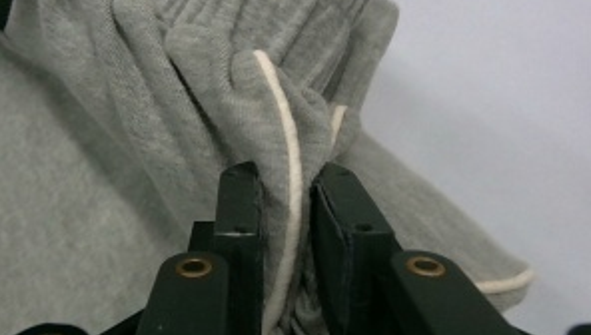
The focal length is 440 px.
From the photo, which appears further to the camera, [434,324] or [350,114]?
[350,114]

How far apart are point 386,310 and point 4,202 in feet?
0.494

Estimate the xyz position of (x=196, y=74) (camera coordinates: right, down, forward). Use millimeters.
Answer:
(-25, -24, 109)

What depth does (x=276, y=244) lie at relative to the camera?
96 millimetres

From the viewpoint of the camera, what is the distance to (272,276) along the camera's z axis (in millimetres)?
94

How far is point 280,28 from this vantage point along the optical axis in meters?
0.123

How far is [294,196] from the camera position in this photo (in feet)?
0.316

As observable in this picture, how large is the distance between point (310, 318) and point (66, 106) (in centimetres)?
14.2

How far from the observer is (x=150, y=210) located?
15.8 cm

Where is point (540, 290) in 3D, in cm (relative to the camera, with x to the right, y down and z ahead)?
(8.5, 4.3, 16.2)

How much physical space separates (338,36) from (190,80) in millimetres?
50

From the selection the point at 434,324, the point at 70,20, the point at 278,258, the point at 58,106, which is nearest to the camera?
the point at 434,324

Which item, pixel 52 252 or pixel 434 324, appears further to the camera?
pixel 52 252

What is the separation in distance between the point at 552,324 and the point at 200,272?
0.140 metres

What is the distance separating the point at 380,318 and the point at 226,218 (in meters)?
0.032

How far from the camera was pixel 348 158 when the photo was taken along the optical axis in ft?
0.420

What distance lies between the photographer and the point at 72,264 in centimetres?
14.3

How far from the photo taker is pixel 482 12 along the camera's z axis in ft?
0.777

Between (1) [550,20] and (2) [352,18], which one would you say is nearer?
(2) [352,18]

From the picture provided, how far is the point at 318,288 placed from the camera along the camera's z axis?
90mm

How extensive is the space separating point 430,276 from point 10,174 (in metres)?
0.162

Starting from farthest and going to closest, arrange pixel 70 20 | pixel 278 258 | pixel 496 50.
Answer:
pixel 496 50 > pixel 70 20 > pixel 278 258

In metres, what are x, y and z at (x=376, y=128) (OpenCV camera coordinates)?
(0.035, -0.017, 0.195)
